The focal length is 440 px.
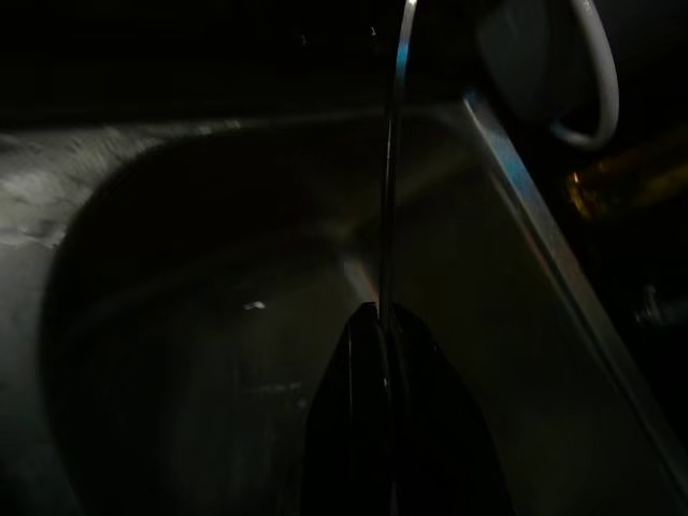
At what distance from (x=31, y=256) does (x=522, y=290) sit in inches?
13.59

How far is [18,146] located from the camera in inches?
4.63

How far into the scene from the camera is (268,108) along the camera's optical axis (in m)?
0.18

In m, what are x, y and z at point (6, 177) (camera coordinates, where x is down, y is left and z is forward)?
(-0.018, 0.089, 0.114)

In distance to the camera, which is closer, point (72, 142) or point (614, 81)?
point (72, 142)

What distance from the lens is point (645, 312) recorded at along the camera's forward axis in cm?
37.4

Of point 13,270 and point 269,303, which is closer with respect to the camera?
point 13,270

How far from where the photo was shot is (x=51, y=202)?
122 millimetres

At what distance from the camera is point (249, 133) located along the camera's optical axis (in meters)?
0.18

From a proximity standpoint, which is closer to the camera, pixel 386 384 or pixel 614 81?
pixel 386 384

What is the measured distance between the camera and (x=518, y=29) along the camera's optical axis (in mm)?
327

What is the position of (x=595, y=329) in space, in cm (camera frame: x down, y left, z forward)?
(6.7, -20.6, 35.5)

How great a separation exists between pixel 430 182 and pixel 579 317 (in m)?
0.17

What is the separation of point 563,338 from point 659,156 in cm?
15.8

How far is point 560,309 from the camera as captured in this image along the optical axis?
35.8 cm

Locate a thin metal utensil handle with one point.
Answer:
(389, 161)

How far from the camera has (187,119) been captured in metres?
0.15

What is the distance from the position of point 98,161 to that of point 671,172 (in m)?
0.38
